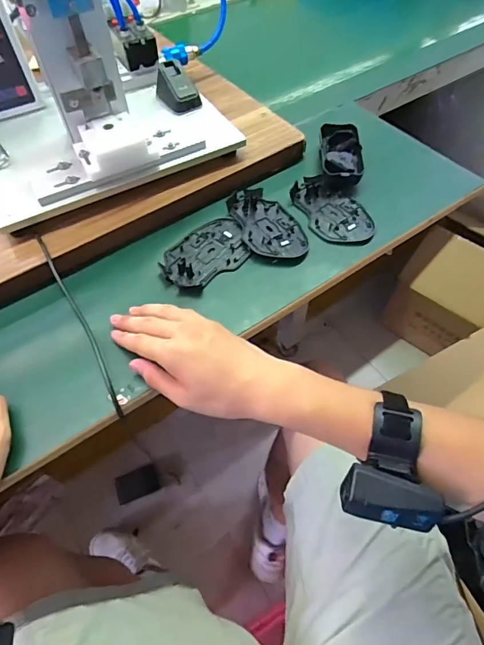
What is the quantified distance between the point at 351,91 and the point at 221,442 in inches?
31.60

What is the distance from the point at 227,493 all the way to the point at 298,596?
0.587 metres

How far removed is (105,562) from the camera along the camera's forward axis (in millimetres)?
616

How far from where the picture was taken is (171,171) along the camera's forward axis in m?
0.510

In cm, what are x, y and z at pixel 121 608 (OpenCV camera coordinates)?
(-13.6, 32.2, 47.5)

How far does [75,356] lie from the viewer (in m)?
0.429

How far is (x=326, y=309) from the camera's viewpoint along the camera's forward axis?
1294 millimetres

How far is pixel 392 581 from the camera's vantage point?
423mm

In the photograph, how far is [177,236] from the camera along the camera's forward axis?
49.8 centimetres

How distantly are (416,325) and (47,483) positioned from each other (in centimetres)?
106.0

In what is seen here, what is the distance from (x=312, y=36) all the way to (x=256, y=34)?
16.8 centimetres

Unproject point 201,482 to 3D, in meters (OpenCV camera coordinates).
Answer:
(-0.103, 0.402, 1.057)

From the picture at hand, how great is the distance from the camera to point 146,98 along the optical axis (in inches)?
22.67

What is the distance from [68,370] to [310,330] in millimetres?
974

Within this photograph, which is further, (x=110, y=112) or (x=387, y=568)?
(x=110, y=112)

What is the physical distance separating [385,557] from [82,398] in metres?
0.345

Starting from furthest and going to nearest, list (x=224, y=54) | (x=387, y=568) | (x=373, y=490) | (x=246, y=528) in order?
(x=224, y=54) > (x=246, y=528) > (x=387, y=568) > (x=373, y=490)

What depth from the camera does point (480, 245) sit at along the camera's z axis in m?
1.136

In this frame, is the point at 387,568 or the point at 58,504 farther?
the point at 58,504

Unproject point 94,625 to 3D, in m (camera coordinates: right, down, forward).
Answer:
(-0.155, 0.320, 0.444)

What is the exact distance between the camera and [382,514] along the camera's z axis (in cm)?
30.5

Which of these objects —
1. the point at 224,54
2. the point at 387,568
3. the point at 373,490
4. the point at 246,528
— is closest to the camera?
the point at 373,490

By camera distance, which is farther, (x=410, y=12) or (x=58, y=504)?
(x=410, y=12)
